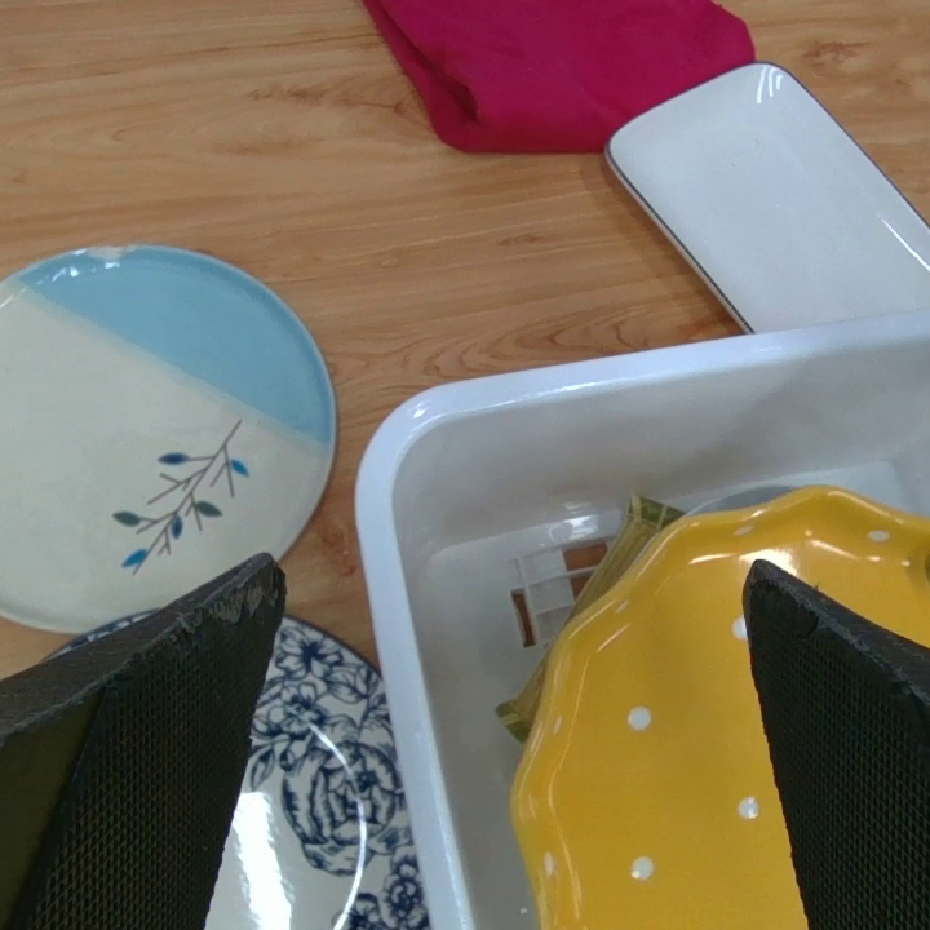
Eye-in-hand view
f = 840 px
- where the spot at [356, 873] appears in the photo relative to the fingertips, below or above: Below.
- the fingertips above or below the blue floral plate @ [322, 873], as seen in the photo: Above.
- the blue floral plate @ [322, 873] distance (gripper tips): 11.3 inches.
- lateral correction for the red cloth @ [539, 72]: Right.
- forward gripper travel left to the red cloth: 16.2 inches.
